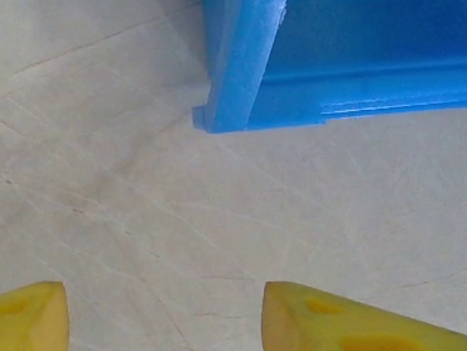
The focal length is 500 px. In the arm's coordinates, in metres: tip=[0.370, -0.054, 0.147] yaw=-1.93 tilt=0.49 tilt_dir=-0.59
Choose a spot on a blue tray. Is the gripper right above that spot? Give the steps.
Blue tray: at (458, 22)
Going straight down, the gripper lands at: (129, 208)
Offset right in the image ≈ 0.154 m
Offset up in the image ≈ 0.082 m
Image right, in the arm's axes = (cos(yaw), sin(yaw)) = (cos(-1.93), sin(-1.93)) = (-0.352, -0.936)
Image up, in the arm's axes = (-sin(yaw), cos(yaw)) = (0.936, -0.352)
Move = offset right · image right + offset up · image up = 0.154 · (-0.352, -0.936) + 0.082 · (0.936, -0.352) = (0.023, -0.173) m
New position = tip + move = (0.370, -0.054) + (0.023, -0.173) = (0.393, -0.227) m
Distance to move = √(0.023² + (-0.173)²) = 0.175 m
Lined up (within 0.02 m)? 0.175 ≥ 0.02, so no
